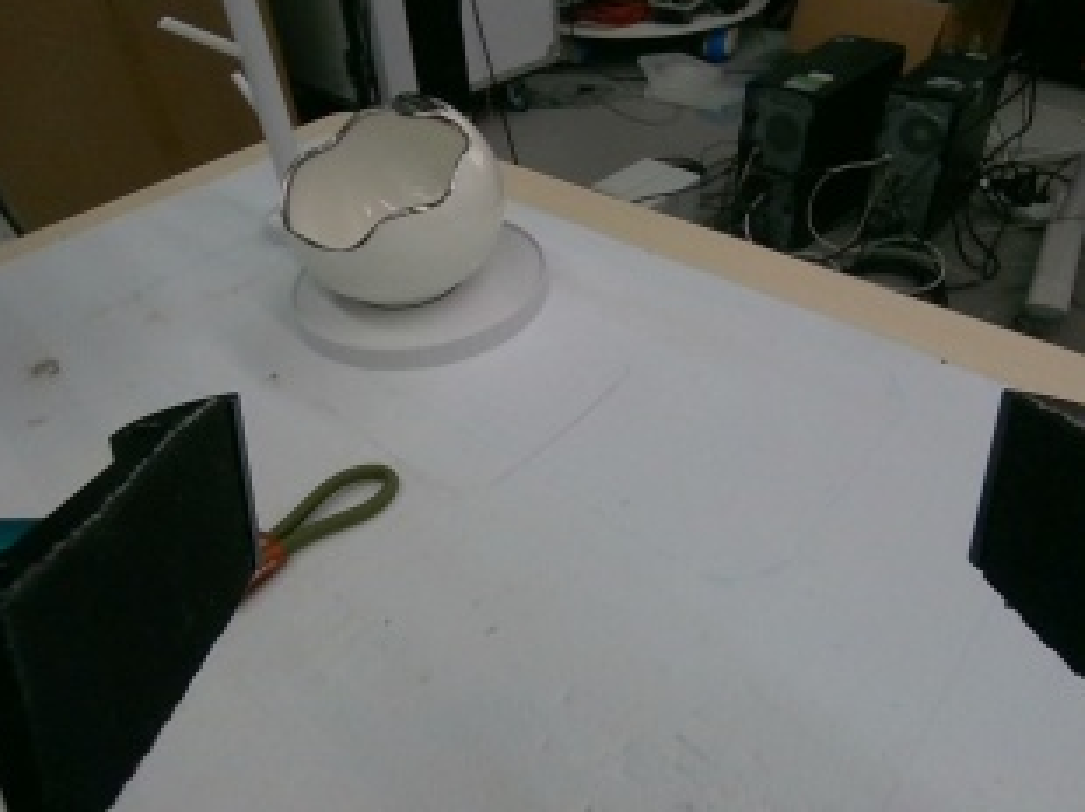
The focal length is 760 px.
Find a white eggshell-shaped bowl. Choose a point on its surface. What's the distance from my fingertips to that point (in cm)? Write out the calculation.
Where the fingertips would meet: pixel (591, 435), depth ≈ 11.2 cm
White eggshell-shaped bowl: pixel (355, 190), depth ≈ 49.3 cm
Forward = object depth - fingertip depth = 49.3 - 11.2 = 38.1 cm
Right of the fingertips ≈ -12.3 cm
Down from the fingertips ≈ -13.6 cm
Total distance = sqrt(forward^2 + right^2 + down^2) = sqrt(38.1^2 + (-12.3)^2 + (-13.6)^2) = 42.3 cm
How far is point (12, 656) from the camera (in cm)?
5.2
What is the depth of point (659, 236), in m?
0.552
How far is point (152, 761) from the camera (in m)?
0.275
